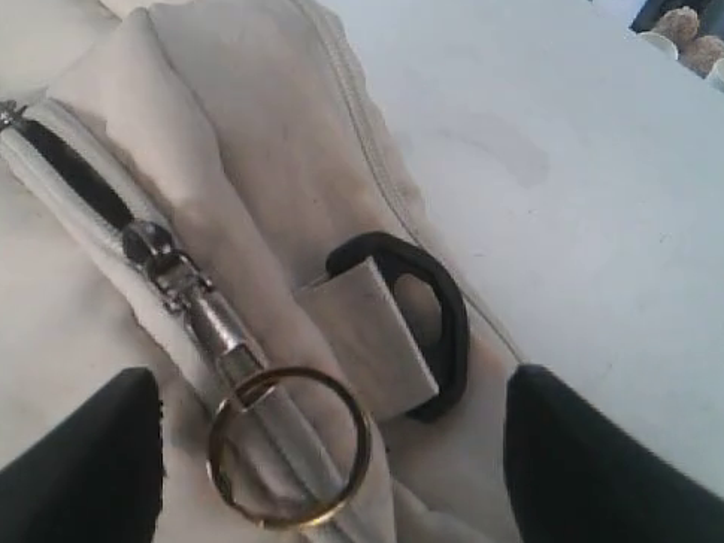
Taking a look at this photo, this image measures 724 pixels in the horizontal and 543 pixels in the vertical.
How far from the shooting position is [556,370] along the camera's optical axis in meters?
0.328

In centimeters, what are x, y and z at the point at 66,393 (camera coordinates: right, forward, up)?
(-5.5, 13.7, -2.3)

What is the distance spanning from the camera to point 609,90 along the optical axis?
43.0 centimetres

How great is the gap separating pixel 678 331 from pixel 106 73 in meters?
0.285

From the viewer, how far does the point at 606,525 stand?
85 millimetres

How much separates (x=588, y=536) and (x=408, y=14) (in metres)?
0.388

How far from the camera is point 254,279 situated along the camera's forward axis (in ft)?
0.499

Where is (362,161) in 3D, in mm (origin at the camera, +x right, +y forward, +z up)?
(0, 201, 30)

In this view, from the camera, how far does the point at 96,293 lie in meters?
0.143

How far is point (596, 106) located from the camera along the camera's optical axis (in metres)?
0.421

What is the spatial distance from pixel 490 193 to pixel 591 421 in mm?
281

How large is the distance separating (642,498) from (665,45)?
1.278m

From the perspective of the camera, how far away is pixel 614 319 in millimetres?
348

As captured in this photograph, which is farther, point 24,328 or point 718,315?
point 718,315

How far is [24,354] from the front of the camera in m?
0.141

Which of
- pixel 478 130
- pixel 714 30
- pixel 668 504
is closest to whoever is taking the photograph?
pixel 668 504

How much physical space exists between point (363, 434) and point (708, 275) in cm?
28.0

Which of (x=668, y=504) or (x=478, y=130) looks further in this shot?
(x=478, y=130)

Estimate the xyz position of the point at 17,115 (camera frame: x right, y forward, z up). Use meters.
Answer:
(-0.084, 0.174, 0.038)

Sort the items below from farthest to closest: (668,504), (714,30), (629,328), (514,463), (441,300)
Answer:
1. (714,30)
2. (629,328)
3. (441,300)
4. (514,463)
5. (668,504)

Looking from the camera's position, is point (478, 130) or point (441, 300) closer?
point (441, 300)

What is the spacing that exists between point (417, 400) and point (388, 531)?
0.037 m

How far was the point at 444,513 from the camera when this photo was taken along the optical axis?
0.172m
